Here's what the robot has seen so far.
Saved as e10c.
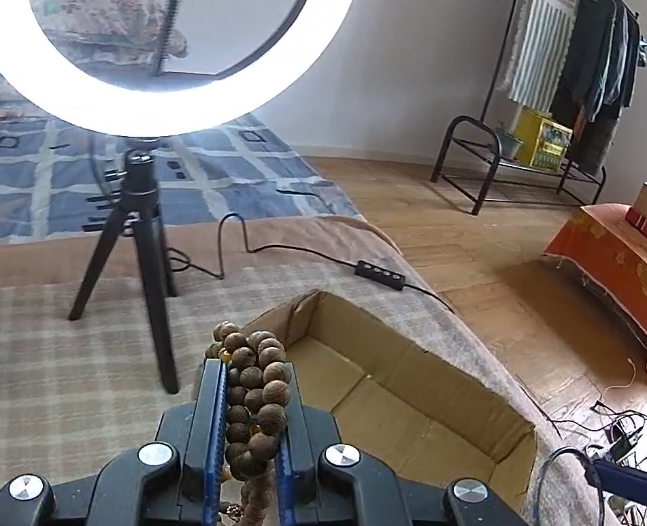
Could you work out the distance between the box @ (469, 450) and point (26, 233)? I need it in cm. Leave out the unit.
60.1
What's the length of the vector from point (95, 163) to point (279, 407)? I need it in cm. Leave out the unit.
76.8
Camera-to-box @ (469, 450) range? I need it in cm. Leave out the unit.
35.8
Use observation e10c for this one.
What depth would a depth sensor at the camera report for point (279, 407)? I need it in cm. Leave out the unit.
9.2
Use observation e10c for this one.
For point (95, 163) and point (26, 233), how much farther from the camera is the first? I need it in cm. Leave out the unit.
22.6
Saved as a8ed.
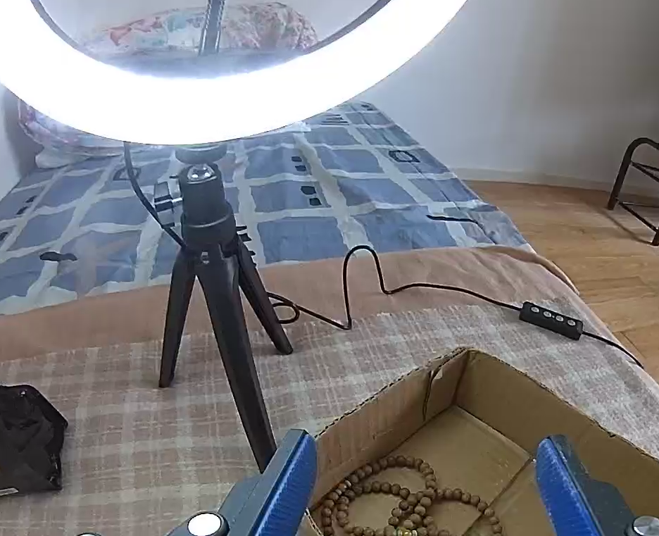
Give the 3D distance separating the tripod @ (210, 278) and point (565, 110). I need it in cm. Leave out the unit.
187.4
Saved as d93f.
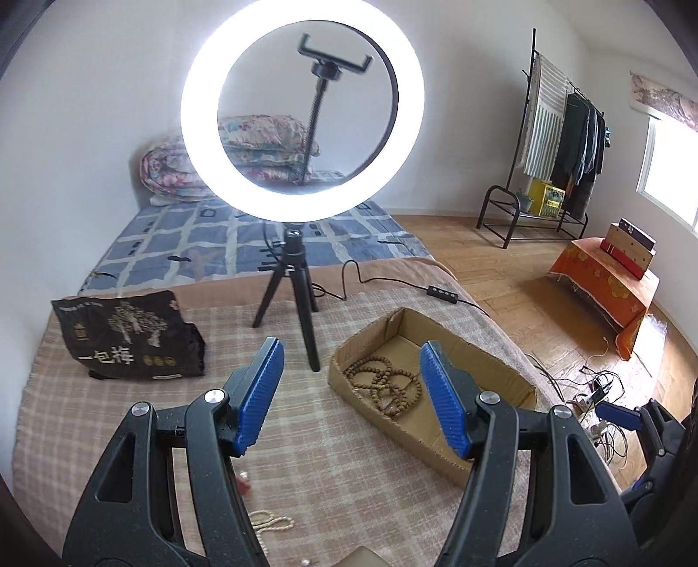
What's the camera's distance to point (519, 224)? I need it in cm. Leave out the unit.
206.2
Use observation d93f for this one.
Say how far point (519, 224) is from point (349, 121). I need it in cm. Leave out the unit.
173.1
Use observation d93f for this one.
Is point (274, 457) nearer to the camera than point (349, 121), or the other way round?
point (274, 457)
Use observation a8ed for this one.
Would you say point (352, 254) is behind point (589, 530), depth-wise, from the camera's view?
Yes
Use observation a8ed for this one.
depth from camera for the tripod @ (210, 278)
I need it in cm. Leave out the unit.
24.7
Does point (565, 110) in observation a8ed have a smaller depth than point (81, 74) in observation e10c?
No
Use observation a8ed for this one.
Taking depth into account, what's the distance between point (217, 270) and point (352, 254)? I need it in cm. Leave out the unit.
31.2
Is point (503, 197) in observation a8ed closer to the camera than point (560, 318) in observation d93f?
No
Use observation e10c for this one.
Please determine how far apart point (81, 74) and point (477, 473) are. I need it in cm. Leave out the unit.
44.3
